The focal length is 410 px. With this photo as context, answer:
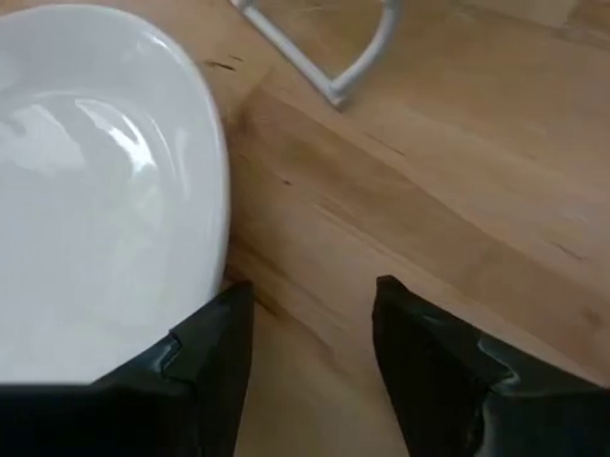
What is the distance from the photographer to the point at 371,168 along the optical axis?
13.4 cm

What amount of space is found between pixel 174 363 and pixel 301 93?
11.7cm

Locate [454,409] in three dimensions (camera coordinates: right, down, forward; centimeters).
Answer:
(2.5, 3.0, 7.0)

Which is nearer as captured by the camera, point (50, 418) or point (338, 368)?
point (50, 418)

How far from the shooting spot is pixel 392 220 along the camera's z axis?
0.125m

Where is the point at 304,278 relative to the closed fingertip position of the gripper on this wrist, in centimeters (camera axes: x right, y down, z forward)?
(-0.3, -0.4, 1.5)

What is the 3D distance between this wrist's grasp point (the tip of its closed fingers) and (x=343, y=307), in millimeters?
12

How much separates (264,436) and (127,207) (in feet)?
0.319

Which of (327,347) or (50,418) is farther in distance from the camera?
(327,347)

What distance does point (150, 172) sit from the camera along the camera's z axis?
156 millimetres

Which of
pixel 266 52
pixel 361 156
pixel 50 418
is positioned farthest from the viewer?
pixel 266 52

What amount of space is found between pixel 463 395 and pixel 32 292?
6.14 inches

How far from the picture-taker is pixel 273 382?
0.114 m

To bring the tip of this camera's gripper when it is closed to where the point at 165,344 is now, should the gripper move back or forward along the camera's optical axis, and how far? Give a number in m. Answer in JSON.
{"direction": "back", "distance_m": 0.041}

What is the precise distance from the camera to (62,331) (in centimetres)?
14.2

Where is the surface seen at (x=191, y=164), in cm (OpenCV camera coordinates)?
(-4.2, -2.4, 14.9)

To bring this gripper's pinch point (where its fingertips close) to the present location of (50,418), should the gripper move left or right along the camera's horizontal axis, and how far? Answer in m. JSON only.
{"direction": "left", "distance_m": 0.025}

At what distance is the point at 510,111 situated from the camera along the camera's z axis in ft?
0.427

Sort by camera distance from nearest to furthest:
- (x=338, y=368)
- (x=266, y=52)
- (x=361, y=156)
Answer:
(x=338, y=368) → (x=361, y=156) → (x=266, y=52)

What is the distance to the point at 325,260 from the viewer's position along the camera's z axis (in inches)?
4.91

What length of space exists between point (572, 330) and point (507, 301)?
0.015 meters

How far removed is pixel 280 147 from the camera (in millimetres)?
145

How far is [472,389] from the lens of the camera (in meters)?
0.064

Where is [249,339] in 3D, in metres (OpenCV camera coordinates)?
(-0.013, 0.026, 0.096)

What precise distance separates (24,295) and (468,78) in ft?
0.589

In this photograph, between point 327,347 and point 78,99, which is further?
point 78,99

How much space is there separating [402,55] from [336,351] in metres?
0.105
